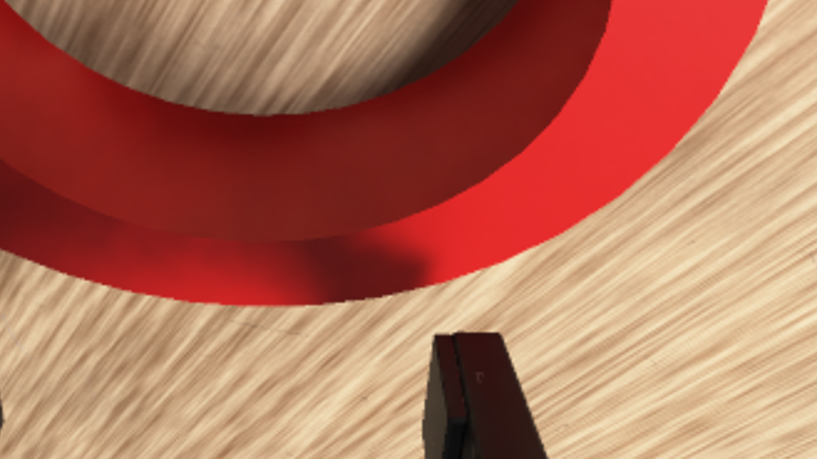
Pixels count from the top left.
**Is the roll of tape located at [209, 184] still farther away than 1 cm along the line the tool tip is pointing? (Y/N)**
Y

